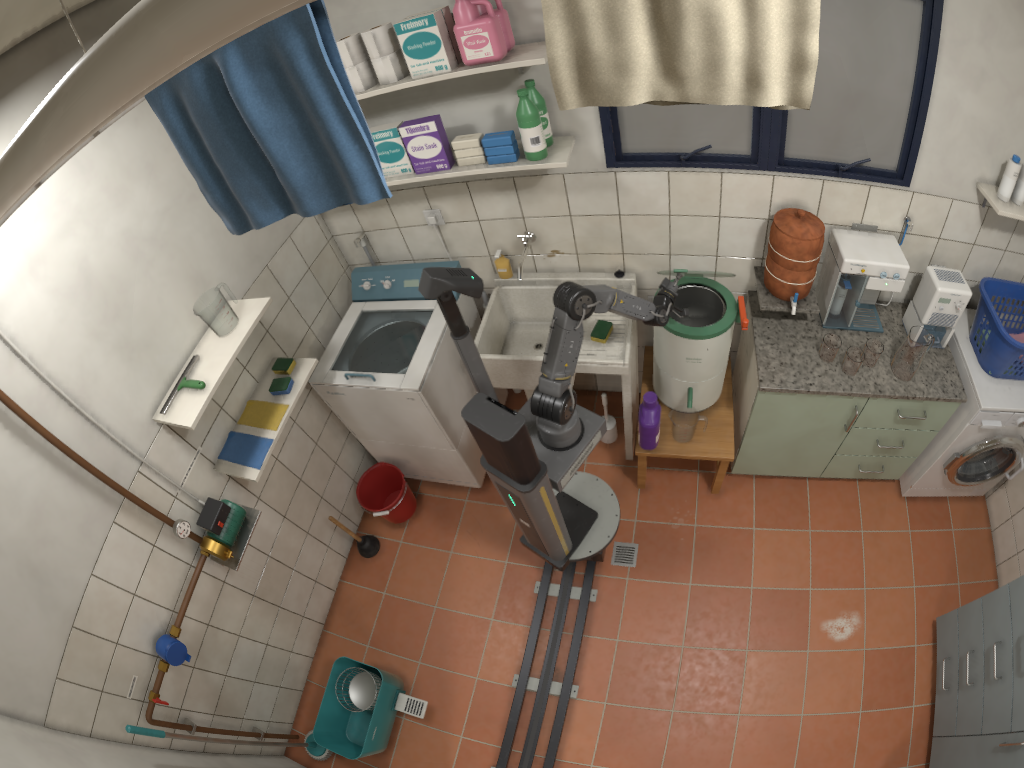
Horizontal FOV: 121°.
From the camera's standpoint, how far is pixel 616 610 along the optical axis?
2.031 meters

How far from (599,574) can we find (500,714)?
32.00 inches

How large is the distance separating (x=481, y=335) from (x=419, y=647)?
1527 millimetres

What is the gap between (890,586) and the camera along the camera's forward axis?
5.579 ft

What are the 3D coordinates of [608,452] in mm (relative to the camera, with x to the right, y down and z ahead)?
(516, 366, 2545)

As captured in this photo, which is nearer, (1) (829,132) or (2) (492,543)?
(1) (829,132)

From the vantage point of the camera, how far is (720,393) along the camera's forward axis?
206.4cm

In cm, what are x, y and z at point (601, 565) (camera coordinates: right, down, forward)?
(42.7, 86.6, 218.2)

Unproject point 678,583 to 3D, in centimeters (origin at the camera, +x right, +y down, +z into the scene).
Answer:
(77.4, 92.7, 203.8)

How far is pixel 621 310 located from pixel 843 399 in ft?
3.306

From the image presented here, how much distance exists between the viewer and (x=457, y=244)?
214.0cm

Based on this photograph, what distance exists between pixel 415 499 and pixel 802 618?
208.8 cm

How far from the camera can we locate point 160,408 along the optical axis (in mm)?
1370

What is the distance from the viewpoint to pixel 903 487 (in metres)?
1.917

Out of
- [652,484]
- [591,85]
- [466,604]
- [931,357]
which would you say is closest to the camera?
[591,85]

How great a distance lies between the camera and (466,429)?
231.4 cm

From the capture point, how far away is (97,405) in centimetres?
113.9

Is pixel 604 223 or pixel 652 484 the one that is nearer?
pixel 604 223

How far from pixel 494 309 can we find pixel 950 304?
198.2cm

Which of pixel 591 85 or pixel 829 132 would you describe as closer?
pixel 591 85

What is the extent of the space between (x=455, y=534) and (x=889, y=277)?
2.334 meters

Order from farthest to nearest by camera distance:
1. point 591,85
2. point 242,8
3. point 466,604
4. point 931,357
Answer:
point 466,604
point 931,357
point 591,85
point 242,8

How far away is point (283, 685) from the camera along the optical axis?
1.900m
